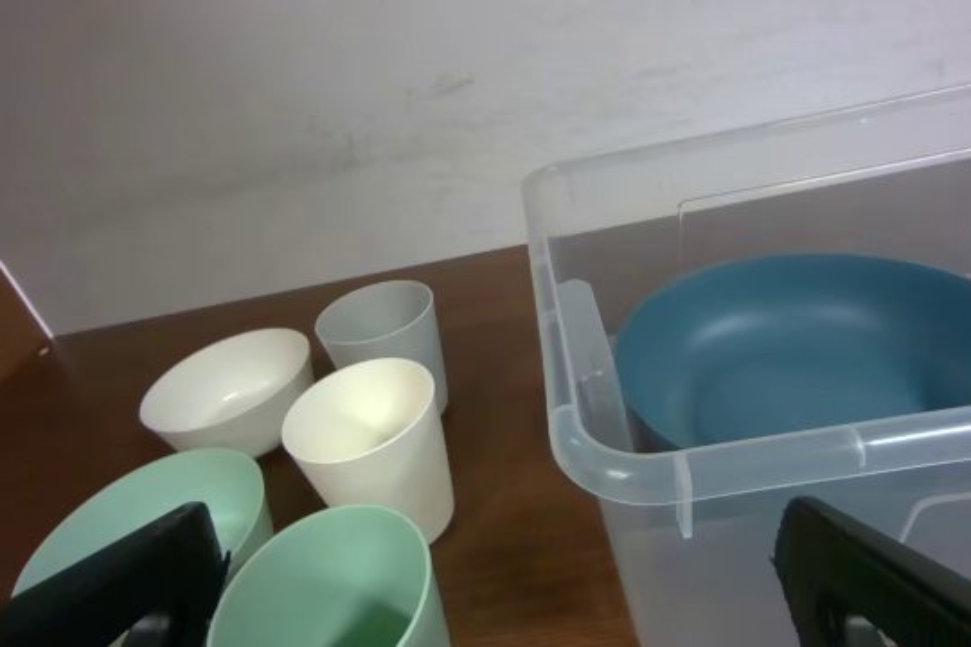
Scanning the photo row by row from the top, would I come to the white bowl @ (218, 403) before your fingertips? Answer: yes
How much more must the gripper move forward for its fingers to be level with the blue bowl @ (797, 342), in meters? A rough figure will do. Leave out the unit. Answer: 0.24
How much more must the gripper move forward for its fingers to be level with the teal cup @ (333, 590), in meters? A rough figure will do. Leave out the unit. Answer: 0.09
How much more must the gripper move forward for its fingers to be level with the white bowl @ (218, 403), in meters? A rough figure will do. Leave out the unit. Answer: 0.31
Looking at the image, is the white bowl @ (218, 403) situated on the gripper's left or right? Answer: left
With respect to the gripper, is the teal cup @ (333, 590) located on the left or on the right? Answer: left
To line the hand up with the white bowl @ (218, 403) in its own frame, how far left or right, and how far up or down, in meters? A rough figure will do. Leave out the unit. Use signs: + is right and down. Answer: (-0.22, +0.18)
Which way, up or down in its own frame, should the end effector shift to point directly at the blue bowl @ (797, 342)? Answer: down
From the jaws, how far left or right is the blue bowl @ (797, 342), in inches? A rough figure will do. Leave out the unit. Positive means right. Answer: +7
